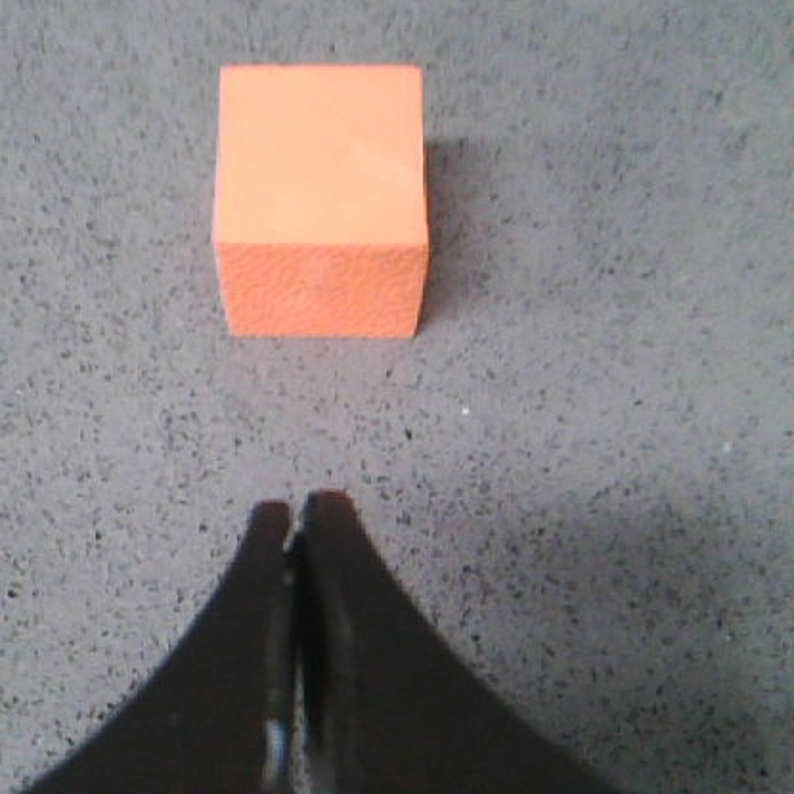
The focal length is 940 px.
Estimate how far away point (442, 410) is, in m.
0.292
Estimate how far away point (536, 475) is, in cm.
28.1
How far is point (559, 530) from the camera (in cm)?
27.4
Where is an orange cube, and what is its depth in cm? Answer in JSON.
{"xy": [318, 163], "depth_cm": 26.2}
